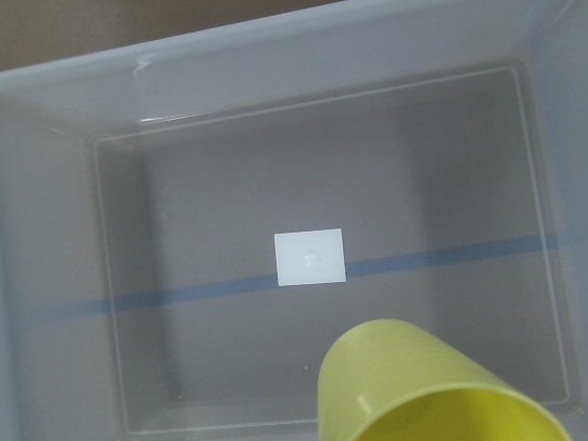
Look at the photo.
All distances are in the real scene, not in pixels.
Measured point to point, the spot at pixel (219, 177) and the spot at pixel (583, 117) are 21.2cm apart.
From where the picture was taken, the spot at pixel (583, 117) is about 24.1cm away.
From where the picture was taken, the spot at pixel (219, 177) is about 32.6cm away.
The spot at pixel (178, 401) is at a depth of 32.8cm.
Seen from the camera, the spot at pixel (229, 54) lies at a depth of 24.7cm.
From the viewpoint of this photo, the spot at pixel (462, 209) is 30.2cm away.
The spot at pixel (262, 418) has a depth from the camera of 31.9cm.
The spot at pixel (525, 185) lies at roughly 29.7cm from the camera.
